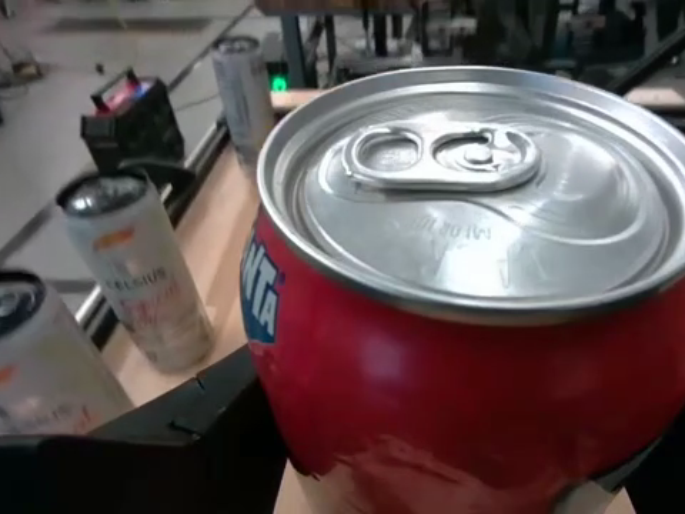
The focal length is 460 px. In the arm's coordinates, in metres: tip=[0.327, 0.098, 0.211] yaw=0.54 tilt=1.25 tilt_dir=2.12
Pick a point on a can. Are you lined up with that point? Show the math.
Can: at (477, 290)
Where the gripper would land, going straight down: (445, 341)
Error right in the image ≈ 0.001 m
Error up in the image ≈ -0.034 m (measured parallel to the ground, though from here the point appears above the landing spot)
Image right, in the arm's axes = (cos(yaw), sin(yaw)) = (cos(0.54), sin(0.54)) = (0.858, 0.514)
Image up, in the arm's axes = (-sin(yaw), cos(yaw)) = (-0.514, 0.858)
Move = error right · image right + error up · image up = 0.001 · (0.858, 0.514) + (-0.034) · (-0.514, 0.858) = (0.018, -0.029) m
Goal = tip + move = (0.327, 0.098) + (0.018, -0.029) = (0.345, 0.069) m
Distance to move = √(0.018² + (-0.029)²) = 0.034 m
Lined up (within 0.02 m)? 0.034 ≥ 0.02, so no
